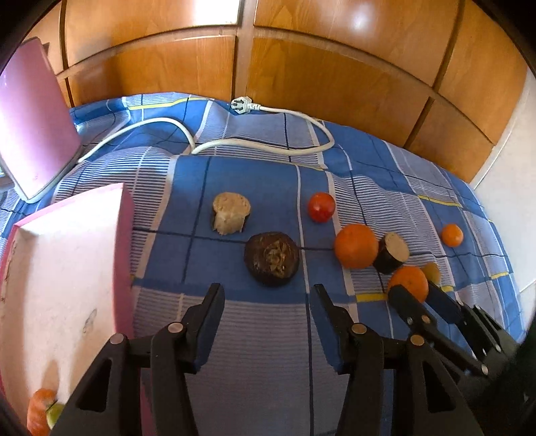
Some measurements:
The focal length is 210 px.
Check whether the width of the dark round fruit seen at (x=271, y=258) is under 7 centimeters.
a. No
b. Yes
b
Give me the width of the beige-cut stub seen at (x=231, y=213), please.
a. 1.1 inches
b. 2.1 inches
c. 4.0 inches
a
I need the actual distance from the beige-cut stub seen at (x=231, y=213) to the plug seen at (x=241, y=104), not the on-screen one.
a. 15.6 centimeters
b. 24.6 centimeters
b
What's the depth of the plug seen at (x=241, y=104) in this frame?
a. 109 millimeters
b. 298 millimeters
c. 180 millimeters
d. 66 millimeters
b
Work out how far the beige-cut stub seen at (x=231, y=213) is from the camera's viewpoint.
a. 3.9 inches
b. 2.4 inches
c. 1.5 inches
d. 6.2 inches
d
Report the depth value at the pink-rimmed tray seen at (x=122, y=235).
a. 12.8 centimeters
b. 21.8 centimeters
a
